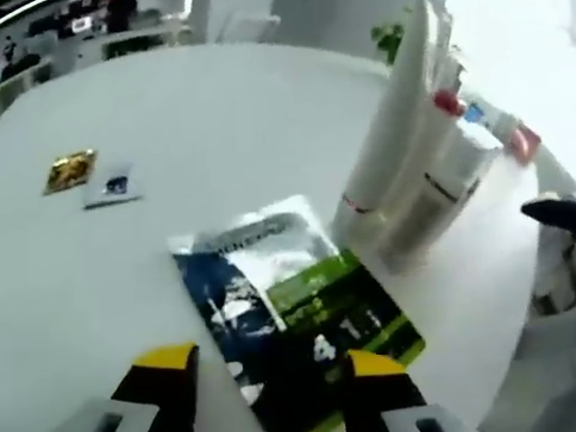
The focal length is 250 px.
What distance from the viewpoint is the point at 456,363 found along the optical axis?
5.52 inches

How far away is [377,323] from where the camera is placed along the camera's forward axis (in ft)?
0.501

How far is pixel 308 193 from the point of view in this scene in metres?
0.237

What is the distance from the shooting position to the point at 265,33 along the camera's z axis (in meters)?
1.091

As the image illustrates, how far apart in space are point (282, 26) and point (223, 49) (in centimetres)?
294.7

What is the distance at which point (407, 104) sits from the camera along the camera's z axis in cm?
12.2

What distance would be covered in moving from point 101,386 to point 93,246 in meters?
0.106

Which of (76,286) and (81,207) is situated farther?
(81,207)

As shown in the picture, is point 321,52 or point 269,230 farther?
point 321,52

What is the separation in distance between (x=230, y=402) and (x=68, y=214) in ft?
0.678

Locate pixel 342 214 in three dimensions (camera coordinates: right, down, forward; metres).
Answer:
(0.042, -0.001, 0.195)

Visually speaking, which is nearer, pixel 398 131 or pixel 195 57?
pixel 398 131

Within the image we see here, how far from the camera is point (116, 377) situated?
9.7cm

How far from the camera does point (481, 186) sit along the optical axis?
0.376 m

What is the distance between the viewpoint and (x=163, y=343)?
12.1 cm

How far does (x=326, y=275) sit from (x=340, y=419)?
0.097 meters

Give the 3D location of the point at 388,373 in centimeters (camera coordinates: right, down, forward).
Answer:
(3.9, 5.7, 7.6)

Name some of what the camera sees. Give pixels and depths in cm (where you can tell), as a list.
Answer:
- small gold foil packet (68, 171): 20.0 cm
- small white-and-blue packet (113, 185): 19.9 cm
- white skincare bottles (421, 157): 15.6 cm
- round white table (48, 276)
